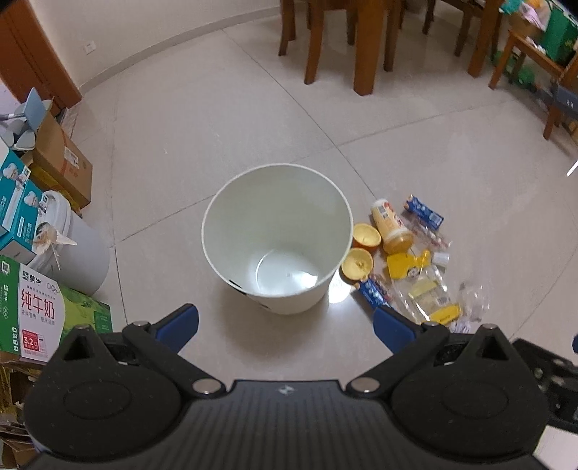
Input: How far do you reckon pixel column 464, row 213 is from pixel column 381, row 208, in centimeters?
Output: Approximately 30.2 centimeters.
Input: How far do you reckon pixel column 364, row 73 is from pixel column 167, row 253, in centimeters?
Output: Approximately 94.7 centimeters.
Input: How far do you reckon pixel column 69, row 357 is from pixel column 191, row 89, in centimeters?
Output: Approximately 132.1 centimeters.
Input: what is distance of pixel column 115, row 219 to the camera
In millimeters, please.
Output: The depth is 789 millimeters.
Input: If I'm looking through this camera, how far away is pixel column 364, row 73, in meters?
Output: Somewhere near 0.862 meters.
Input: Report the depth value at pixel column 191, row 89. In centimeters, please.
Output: Roughly 106.9 centimeters.
